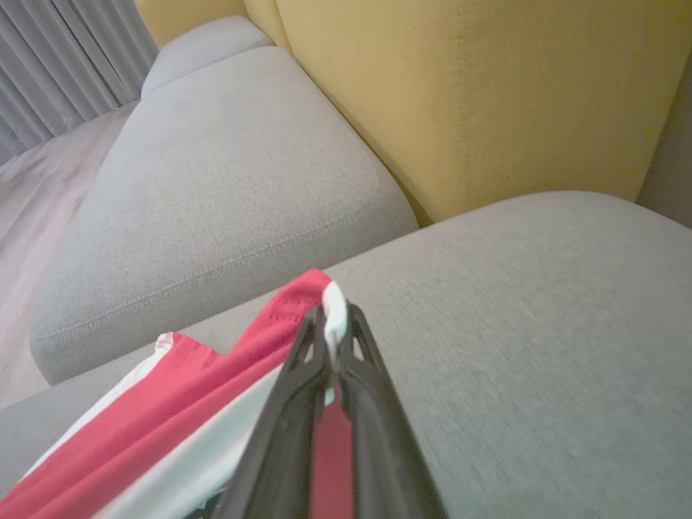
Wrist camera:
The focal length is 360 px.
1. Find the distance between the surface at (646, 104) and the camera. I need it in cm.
41.9 cm
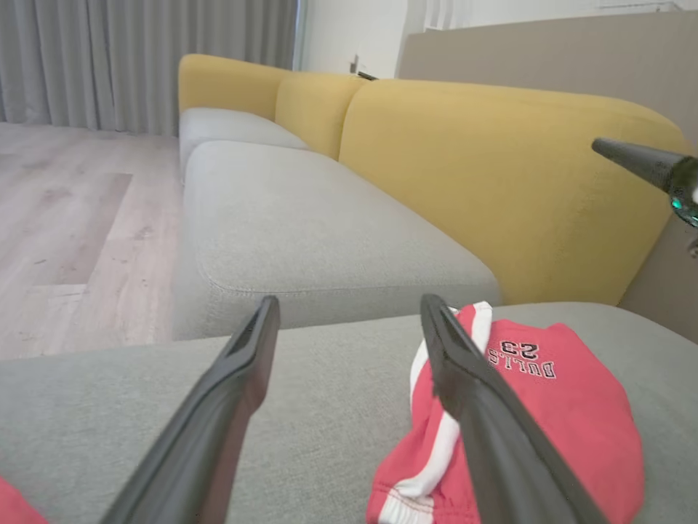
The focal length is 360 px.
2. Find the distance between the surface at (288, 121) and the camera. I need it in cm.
218.1 cm
